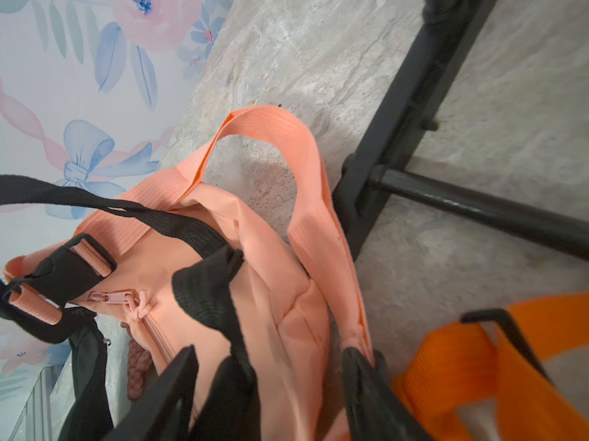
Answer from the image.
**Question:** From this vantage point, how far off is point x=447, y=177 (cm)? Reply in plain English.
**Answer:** Measured from the camera, point x=447, y=177 is 14.6 cm away.

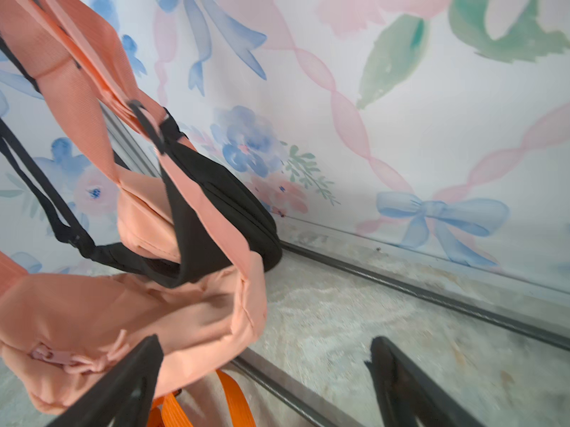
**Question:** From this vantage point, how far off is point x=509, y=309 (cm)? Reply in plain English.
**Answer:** Measured from the camera, point x=509, y=309 is 31.9 cm away.

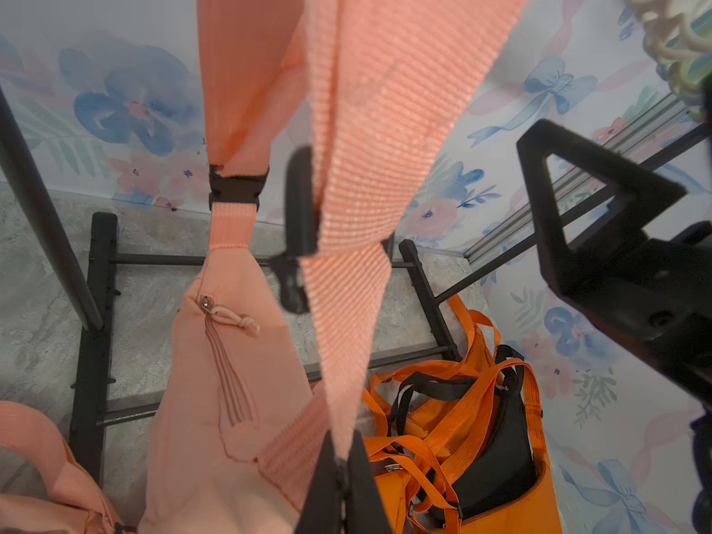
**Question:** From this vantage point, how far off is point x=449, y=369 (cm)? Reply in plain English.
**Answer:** Measured from the camera, point x=449, y=369 is 56.1 cm away.

